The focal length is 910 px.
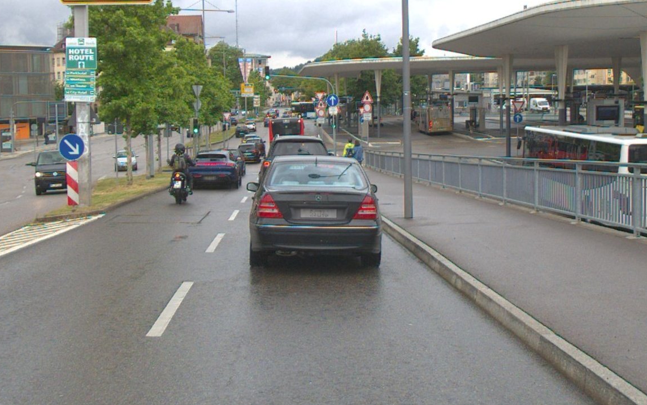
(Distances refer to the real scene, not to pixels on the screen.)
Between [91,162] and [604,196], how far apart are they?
1178 cm

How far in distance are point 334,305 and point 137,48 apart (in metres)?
24.6

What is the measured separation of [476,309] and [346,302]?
1274 millimetres

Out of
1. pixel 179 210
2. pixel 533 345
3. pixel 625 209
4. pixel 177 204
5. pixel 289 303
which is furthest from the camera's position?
pixel 177 204

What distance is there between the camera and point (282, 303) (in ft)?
29.6

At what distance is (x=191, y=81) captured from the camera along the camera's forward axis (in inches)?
1971

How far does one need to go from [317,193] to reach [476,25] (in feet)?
129

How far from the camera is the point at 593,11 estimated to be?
33245 millimetres

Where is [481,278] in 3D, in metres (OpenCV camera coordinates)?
(1.67, 0.76, 9.74)

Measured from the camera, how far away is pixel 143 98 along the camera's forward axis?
33024 millimetres

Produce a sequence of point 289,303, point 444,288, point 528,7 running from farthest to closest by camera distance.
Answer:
point 528,7
point 444,288
point 289,303

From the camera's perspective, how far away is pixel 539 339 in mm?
7128

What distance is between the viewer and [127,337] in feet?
24.1

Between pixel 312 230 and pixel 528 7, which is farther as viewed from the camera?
pixel 528 7

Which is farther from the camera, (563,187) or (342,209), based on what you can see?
(563,187)

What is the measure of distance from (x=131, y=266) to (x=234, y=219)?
308 inches

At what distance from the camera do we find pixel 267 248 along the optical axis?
10.9m

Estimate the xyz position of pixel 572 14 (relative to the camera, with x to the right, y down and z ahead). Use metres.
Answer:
(9.45, -6.79, 34.51)

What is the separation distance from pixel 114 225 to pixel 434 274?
876 cm

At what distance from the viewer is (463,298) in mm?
9464

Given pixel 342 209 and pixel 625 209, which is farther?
pixel 625 209

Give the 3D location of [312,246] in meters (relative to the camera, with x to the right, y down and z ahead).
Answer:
(-0.12, 0.49, 10.76)

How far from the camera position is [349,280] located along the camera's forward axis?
10.7m
